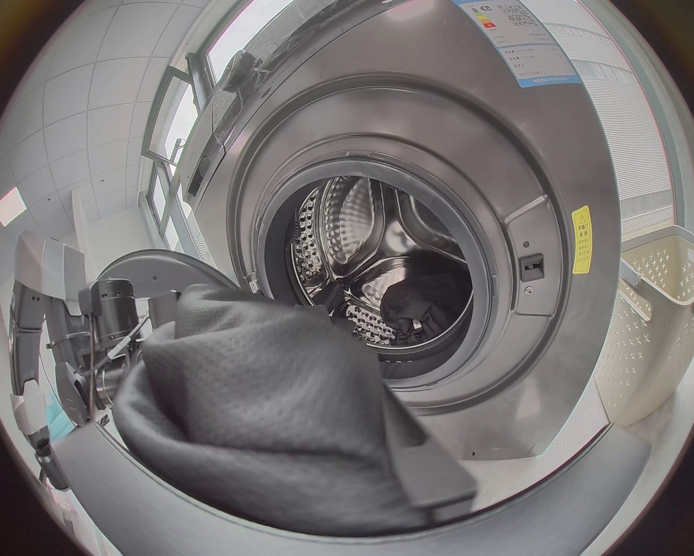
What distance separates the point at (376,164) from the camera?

approx. 14 cm

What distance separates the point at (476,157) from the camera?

approx. 11 cm

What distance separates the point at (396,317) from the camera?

approx. 35 cm

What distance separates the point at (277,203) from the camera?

approx. 21 cm

